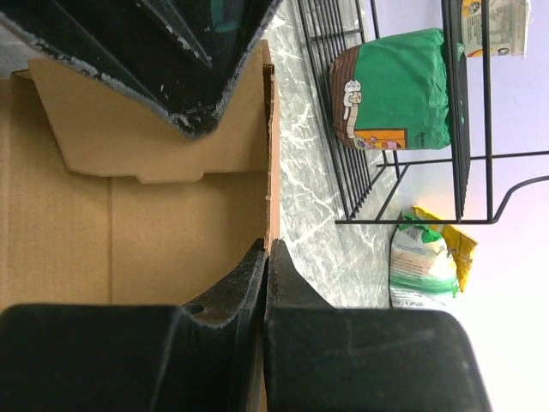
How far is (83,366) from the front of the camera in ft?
0.100

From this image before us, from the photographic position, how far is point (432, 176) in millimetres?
644

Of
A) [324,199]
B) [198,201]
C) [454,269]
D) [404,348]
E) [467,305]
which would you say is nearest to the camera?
[404,348]

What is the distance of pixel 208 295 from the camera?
0.084 metres

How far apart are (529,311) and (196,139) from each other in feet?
2.567

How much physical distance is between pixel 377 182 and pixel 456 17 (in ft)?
0.909

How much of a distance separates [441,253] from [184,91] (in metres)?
0.545

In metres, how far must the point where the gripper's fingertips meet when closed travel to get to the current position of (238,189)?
0.037

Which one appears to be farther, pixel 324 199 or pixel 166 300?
pixel 324 199

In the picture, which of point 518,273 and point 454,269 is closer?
point 454,269

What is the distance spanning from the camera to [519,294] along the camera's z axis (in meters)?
0.666

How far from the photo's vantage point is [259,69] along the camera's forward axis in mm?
122

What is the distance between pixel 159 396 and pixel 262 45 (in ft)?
0.387

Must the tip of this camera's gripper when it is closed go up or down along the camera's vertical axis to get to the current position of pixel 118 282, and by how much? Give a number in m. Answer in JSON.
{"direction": "down", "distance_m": 0.022}

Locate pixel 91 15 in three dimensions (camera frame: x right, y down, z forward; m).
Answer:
(-0.047, -0.047, 0.083)

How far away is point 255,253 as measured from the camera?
12.1cm

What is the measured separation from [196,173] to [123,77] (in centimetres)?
5.4

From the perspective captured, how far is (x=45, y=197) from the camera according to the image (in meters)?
0.144

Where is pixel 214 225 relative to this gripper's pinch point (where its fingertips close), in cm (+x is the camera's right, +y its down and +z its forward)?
(-2.8, -0.8, 2.1)

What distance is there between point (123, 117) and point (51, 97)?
27 millimetres

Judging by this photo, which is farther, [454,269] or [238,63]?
[454,269]

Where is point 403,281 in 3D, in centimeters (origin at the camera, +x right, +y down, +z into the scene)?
(21.9, 13.9, 59.9)

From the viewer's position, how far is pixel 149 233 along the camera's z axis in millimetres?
171

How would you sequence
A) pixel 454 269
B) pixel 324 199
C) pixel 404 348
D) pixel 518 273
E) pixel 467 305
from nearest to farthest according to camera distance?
pixel 404 348, pixel 324 199, pixel 454 269, pixel 518 273, pixel 467 305

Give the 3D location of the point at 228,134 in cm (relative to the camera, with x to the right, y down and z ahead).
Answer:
(-2.1, -2.8, 13.5)

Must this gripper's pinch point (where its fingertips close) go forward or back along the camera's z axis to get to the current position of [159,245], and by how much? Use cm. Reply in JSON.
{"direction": "forward", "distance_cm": 2.1}

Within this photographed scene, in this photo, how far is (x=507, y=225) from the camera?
24.02 inches
